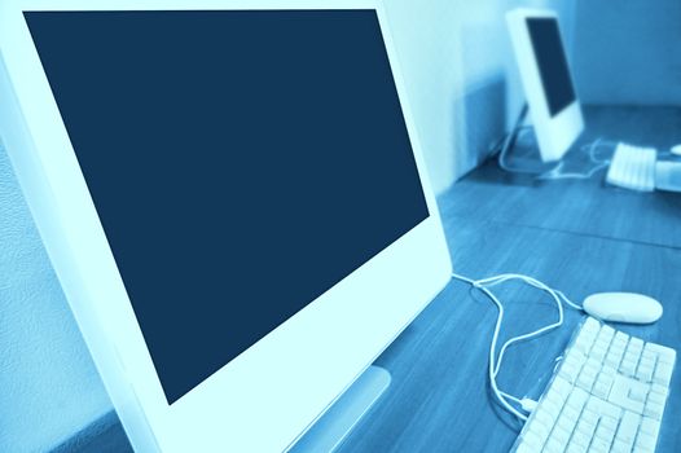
Q1. I'm wondering how far the computer monitor located at column 545, row 80 is from the white computer mouse located at column 623, row 307. I need it in m.
A1. 0.795

Q2. I'm wondering how far the large monitor screen located at column 231, row 162 is from the mouse cable located at column 514, row 339. I need it in m.
A2. 0.511

Q3. Longest visible extent of the white computer mouse located at column 623, row 307, in m?
A3. 0.118

Q4. Is the large monitor screen located at column 231, row 162's width under 0.3 metres?
A4. No

Q5. Estimate the camera's range to the computer monitor located at column 545, row 80. I need it in m.
A5. 1.603

